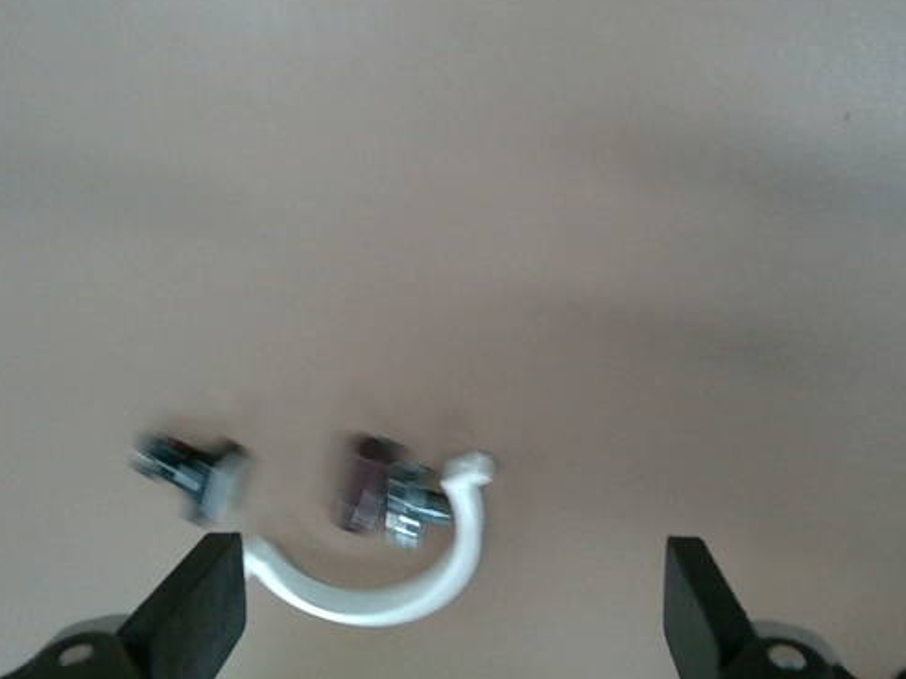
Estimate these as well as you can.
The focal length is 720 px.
the white curved strip at (405, 602) relative to gripper = left 6 cm, then down 18 cm, then forward 33 cm
